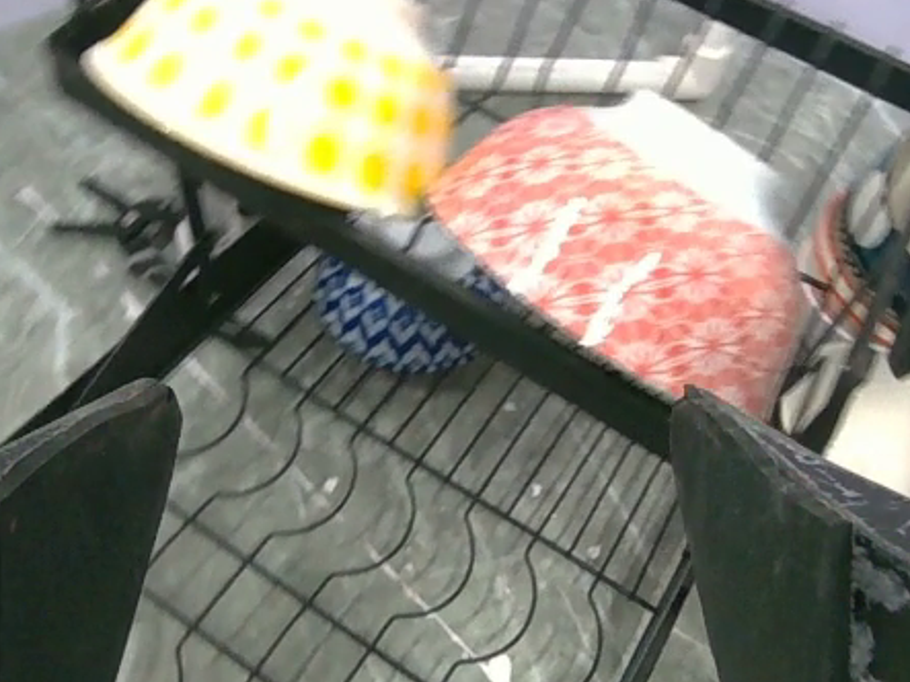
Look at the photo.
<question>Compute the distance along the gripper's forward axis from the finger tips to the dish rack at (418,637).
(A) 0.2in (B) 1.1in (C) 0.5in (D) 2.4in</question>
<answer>D</answer>
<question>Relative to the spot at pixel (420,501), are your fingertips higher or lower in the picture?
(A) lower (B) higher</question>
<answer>B</answer>
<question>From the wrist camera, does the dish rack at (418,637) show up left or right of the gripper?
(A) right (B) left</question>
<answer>B</answer>
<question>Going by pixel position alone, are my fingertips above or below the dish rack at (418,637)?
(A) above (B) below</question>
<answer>A</answer>
